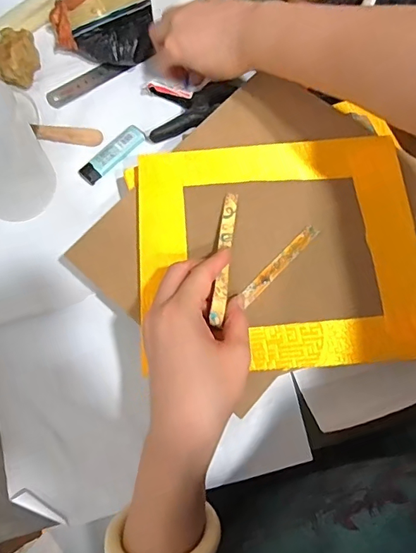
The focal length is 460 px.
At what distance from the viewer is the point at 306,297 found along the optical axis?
1.255ft

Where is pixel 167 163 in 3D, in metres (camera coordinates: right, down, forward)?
(-0.037, -0.104, 0.421)

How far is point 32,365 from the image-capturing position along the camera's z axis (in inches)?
16.08

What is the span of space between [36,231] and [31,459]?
8.43 inches

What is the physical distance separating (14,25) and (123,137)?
21.5 centimetres

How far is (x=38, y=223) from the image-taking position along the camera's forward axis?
0.460 m

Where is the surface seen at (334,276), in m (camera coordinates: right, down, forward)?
(0.103, 0.000, 0.385)

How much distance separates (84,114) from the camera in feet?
1.632

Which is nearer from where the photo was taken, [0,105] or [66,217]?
[0,105]

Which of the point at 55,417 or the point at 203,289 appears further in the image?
the point at 55,417

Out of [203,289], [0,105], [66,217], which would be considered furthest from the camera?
[66,217]

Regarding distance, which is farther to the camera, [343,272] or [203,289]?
[343,272]

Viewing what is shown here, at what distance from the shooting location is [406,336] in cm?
36.7

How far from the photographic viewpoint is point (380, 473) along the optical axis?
0.859 feet

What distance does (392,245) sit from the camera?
1.274ft

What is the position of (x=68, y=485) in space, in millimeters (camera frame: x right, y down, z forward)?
(-113, 170, 372)

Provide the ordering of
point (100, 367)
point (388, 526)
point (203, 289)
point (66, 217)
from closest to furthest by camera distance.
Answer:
point (388, 526)
point (203, 289)
point (100, 367)
point (66, 217)

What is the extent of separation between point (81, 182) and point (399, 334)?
1.088 feet

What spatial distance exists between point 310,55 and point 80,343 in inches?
12.07

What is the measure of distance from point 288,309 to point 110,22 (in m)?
0.361

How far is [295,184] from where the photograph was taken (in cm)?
41.2

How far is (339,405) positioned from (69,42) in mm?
470

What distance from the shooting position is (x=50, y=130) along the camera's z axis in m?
0.486
